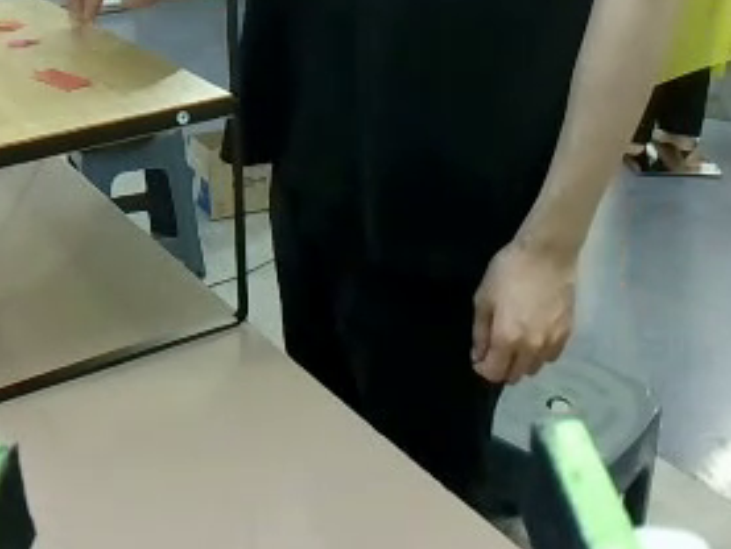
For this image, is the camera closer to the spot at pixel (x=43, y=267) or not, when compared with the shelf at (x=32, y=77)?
no
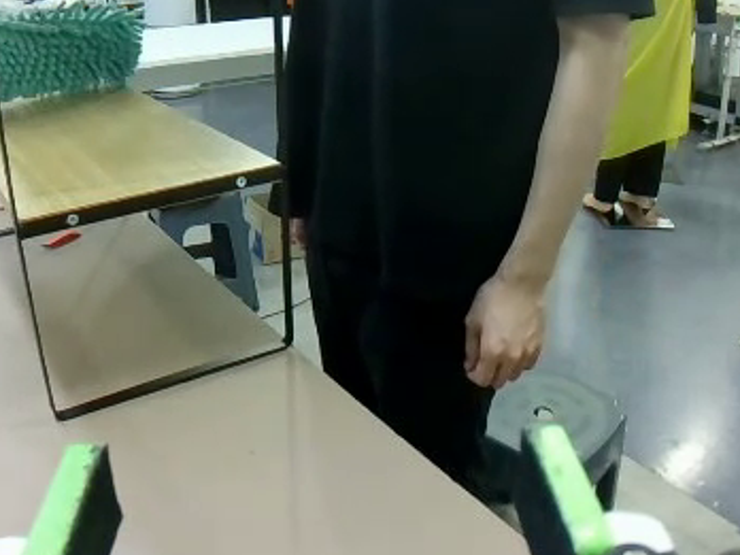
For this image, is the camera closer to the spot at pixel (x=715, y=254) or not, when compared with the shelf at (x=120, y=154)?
no
